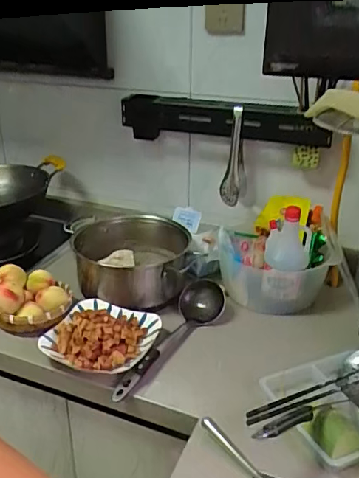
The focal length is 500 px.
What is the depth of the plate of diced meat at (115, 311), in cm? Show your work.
Edges: (37, 344), (161, 321)
Physical size ≈ 23.2 cm
Apparent size = √((161 - 37)² + (344 - 321)²) = 126 px
Depth = focal length × physical size / apparent size = 500 × 23.2 / 126 = 92.1 cm
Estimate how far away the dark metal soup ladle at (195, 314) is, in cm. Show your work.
Edges: (222, 286), (111, 398)
Physical size ≈ 29.6 cm
Apparent size = √((222 - 111)² + (398 - 286)²) = 158 px
Depth = focal length × physical size / apparent size = 500 × 29.6 / 158 = 93.7 cm
